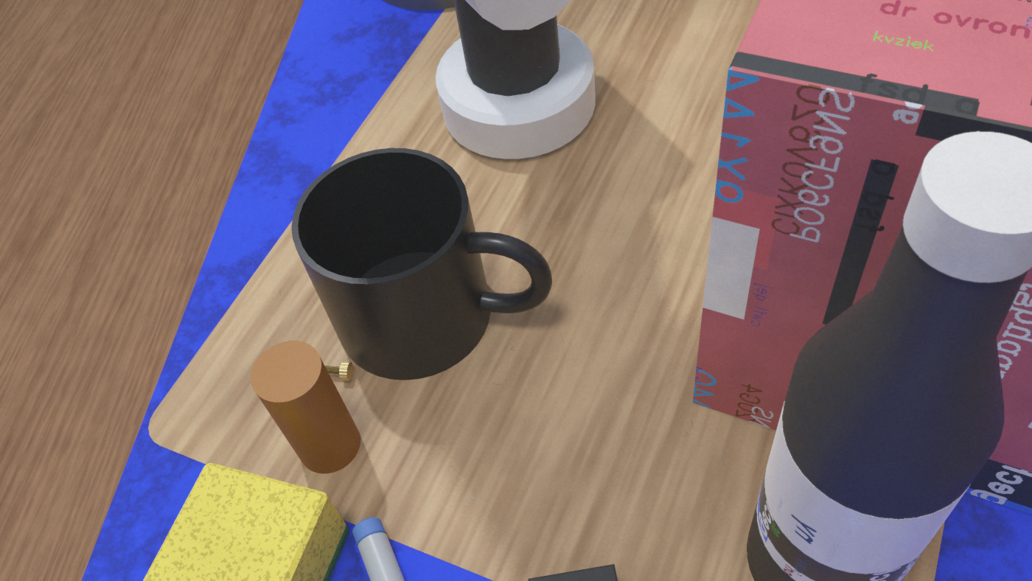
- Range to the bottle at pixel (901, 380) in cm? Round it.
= 24
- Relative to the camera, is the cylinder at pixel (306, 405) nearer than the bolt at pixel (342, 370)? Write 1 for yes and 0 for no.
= 1
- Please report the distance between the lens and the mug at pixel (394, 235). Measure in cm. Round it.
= 49
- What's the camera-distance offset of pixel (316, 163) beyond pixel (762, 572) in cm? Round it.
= 19
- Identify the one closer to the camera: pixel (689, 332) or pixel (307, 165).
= pixel (689, 332)
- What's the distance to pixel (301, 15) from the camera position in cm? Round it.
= 64
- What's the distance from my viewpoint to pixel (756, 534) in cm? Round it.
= 36
